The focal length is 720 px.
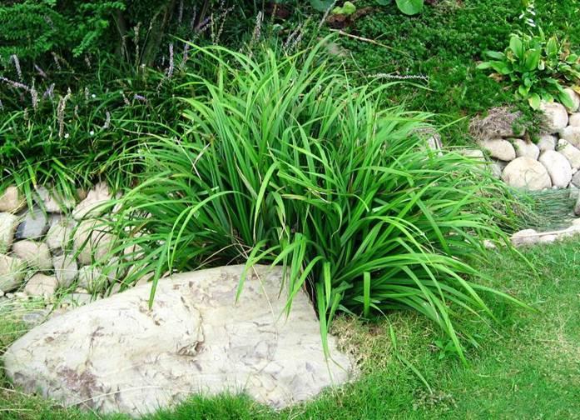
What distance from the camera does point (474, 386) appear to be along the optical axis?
11.4 feet

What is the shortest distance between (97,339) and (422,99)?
3652 mm

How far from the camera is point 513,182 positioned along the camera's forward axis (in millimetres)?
5871

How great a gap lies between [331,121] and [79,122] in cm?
231

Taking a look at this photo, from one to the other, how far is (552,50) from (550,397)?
4017 millimetres

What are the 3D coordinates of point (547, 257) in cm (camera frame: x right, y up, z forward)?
(160, -30, 449)

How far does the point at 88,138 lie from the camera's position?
5.40 metres

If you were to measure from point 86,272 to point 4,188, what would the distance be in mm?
1215

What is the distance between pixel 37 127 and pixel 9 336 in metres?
2.12

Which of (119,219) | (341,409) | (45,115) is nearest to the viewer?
(341,409)

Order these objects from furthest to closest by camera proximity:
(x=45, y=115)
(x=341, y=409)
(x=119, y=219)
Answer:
(x=45, y=115) > (x=119, y=219) > (x=341, y=409)

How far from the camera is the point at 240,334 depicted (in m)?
3.53

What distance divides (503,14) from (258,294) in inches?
183

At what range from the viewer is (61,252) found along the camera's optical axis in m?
5.24

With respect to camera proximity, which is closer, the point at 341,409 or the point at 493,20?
the point at 341,409

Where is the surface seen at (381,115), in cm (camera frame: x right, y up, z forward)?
(66, 69, 524)

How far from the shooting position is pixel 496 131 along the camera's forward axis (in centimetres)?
600

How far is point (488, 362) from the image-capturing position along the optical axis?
3617 mm

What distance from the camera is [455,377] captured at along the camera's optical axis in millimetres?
3529

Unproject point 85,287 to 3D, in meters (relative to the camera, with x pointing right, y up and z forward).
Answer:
(-1.45, -0.55, 5.10)

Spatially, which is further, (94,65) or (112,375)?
(94,65)

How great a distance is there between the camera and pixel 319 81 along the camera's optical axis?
4324 mm

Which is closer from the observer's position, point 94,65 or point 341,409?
point 341,409
